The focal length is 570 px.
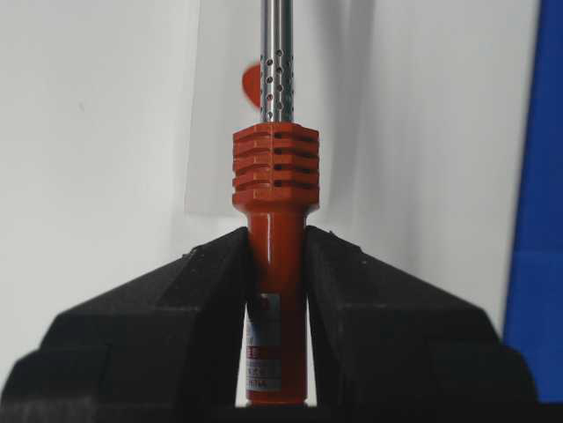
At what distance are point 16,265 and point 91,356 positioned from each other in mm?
178

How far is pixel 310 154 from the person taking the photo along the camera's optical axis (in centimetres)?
15.5

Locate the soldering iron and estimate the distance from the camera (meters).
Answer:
(274, 175), 0.149 meters

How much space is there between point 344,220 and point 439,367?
169 mm

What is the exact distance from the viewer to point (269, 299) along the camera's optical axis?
5.83 inches

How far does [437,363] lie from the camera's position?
0.075 metres

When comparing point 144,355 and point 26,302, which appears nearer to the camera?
point 144,355

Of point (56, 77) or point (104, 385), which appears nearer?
point (104, 385)

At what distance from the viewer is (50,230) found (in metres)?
0.230

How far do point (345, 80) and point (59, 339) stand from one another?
0.182 m

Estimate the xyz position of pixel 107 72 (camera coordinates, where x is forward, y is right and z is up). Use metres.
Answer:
(0.225, -0.067, 0.058)

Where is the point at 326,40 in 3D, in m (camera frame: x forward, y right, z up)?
(0.228, 0.019, 0.071)

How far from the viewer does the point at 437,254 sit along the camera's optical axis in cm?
24.8

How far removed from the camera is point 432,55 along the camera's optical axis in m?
0.238

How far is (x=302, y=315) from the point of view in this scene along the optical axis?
15.0cm

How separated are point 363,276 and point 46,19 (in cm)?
18.1

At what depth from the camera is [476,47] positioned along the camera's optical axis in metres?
0.240

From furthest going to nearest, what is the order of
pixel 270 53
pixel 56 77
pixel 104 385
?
pixel 56 77
pixel 270 53
pixel 104 385
